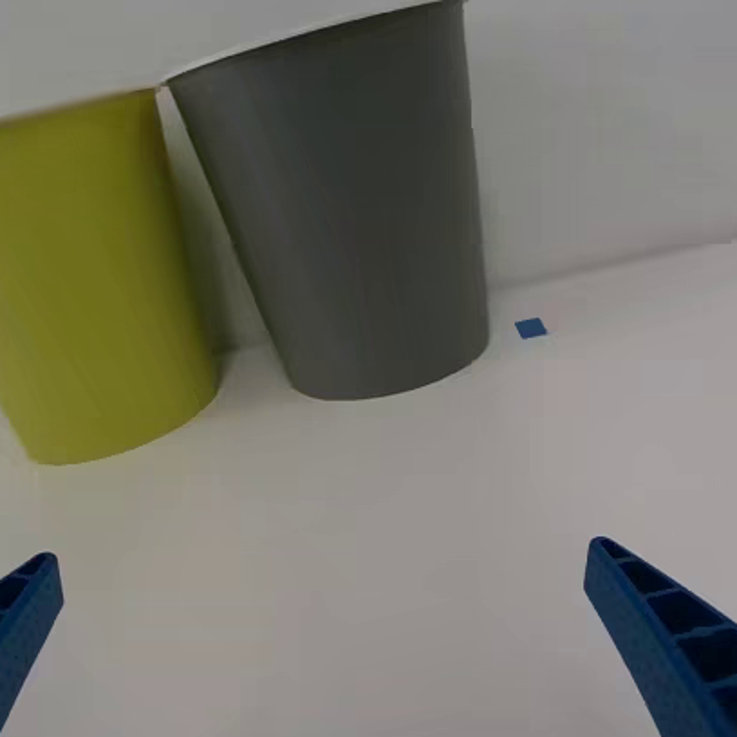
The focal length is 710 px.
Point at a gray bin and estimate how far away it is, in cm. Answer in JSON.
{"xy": [349, 192], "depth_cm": 42.3}
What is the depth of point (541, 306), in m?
0.57
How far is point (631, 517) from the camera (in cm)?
29.9
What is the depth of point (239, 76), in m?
0.40
